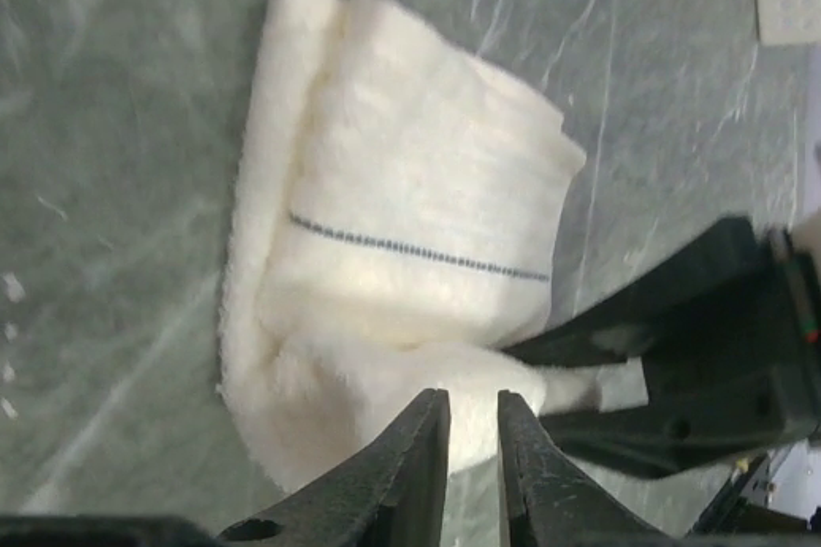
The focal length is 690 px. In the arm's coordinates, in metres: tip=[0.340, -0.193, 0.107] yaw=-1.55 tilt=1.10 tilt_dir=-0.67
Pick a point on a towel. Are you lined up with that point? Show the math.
Towel: at (409, 165)
Going straight down, the gripper lands at: (228, 349)
Error right in the image ≈ 0.060 m
Error up in the image ≈ 0.059 m
Image right, in the arm's axes = (cos(yaw), sin(yaw)) = (cos(-1.55), sin(-1.55)) = (0.021, -1.000)
Image up, in the arm's axes = (-sin(yaw), cos(yaw)) = (1.000, 0.021)
Move = error right · image right + error up · image up = 0.060 · (0.021, -1.000) + 0.059 · (1.000, 0.021) = (0.060, -0.059) m
Target = tip + move = (0.340, -0.193) + (0.060, -0.059) = (0.400, -0.252) m
Distance to move = √(0.060² + (-0.059)²) = 0.084 m
Lined up (within 0.02 m)? 0.084 ≥ 0.02, so no
